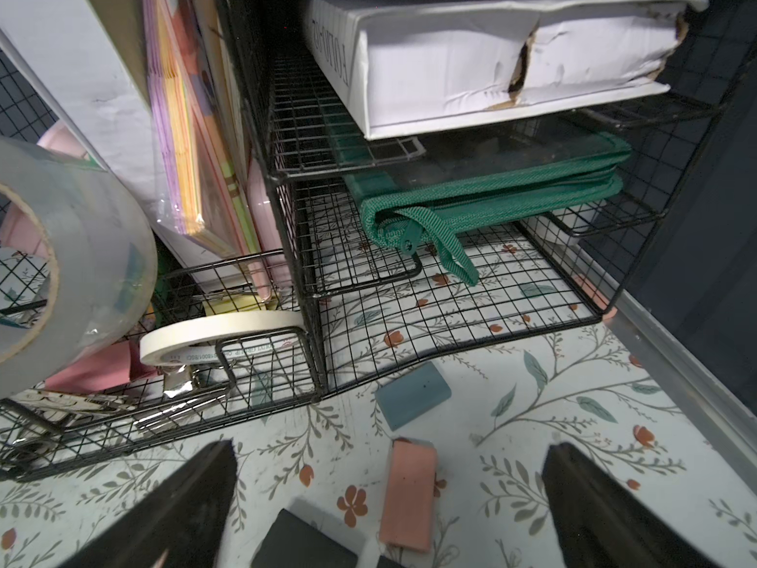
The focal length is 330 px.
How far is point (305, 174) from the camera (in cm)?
12.5
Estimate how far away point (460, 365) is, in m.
0.232
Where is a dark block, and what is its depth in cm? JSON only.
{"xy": [299, 541], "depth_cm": 15.7}
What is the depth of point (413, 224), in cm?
17.3
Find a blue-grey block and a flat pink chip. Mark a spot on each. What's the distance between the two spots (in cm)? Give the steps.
Blue-grey block: pixel (413, 395), depth ≈ 20.9 cm
Flat pink chip: pixel (407, 492), depth ≈ 17.0 cm
Difference in the image plane ≈ 3.3 cm
Depth difference = 20.9 - 17.0 = 3.9 cm
Total distance = sqrt(difference in the image plane^2 + depth difference^2) = sqrt(3.3^2 + 3.9^2) = 5.1 cm
